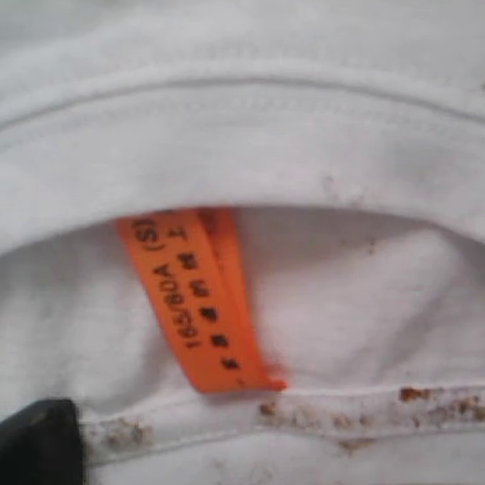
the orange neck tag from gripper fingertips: 1.5 inches
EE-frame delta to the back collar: Right by 0.0 inches, up by 0.1 inches, back by 0.1 inches
